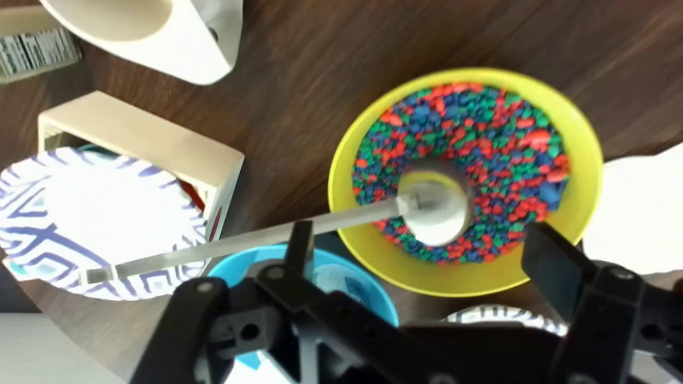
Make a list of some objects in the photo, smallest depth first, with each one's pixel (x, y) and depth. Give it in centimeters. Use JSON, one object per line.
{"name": "yellow bowl", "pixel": [581, 144], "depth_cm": 23.9}
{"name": "cream cardboard box", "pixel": [32, 42], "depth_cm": 26.1}
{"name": "metal ladle", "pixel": [433, 199], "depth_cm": 26.2}
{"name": "colorful pebble", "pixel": [515, 162], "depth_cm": 27.1}
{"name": "blue bowl", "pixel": [104, 153], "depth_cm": 28.2}
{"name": "patterned paper plate", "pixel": [63, 211], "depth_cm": 29.0}
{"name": "cream cardboard box", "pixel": [212, 167], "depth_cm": 30.3}
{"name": "white paper", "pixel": [635, 225], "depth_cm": 32.4}
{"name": "blue bowl", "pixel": [232, 269], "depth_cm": 35.8}

